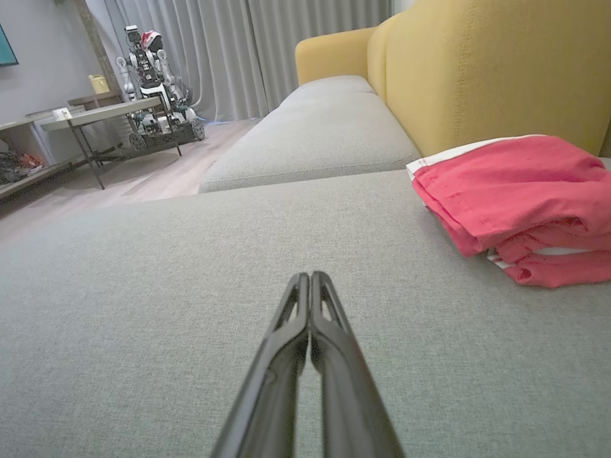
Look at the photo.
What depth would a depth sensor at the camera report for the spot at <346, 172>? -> Relative to the camera, the spot at <346, 172> sits at a depth of 734 mm.
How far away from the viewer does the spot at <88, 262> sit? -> From the lens, the spot at <88, 262> is about 395 mm away.
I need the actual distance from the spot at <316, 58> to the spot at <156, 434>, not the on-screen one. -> The spot at <316, 58> and the spot at <156, 434> sit about 2985 mm from each other.
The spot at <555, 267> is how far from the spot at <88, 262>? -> A string stretched from the spot at <88, 262> to the spot at <555, 267> would measure 494 mm.
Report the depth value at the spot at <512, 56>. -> The picture puts the spot at <512, 56> at a depth of 538 mm.
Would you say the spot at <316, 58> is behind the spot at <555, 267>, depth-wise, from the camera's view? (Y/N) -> Y
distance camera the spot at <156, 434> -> The spot at <156, 434> has a depth from the camera of 212 mm.
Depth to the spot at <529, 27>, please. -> Looking through the camera, the spot at <529, 27> is about 514 mm away.
